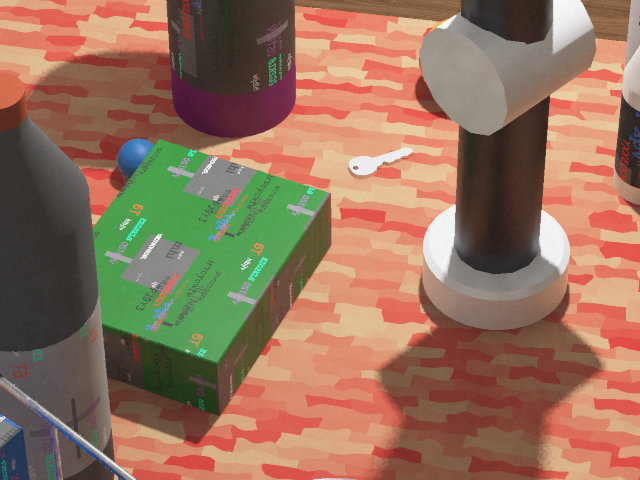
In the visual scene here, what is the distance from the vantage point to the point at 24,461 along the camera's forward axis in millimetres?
1366

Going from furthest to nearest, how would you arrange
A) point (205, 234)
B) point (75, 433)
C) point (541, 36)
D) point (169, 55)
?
point (169, 55) → point (205, 234) → point (541, 36) → point (75, 433)

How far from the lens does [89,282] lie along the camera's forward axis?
145.7 centimetres

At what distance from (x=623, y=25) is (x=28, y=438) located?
1776 millimetres

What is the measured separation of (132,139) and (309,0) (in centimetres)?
140.8

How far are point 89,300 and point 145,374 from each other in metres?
0.173

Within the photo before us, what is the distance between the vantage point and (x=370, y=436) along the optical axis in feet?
5.290

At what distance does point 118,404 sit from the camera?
1633 mm

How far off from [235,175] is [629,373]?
0.949 ft

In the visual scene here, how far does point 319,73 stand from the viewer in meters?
1.857

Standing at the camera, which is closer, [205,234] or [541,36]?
[541,36]

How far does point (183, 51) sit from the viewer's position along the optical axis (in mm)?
1772

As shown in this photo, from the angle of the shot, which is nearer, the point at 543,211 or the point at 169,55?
the point at 543,211

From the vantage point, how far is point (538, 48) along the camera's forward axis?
153.6 cm

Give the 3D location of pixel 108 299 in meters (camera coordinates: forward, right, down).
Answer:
(1.629, -0.133, 0.037)

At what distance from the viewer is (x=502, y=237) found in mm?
1641

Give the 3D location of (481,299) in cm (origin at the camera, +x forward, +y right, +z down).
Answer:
(165.3, 10.3, 3.8)

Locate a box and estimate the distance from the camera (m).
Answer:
(201, 271), 1.647 m
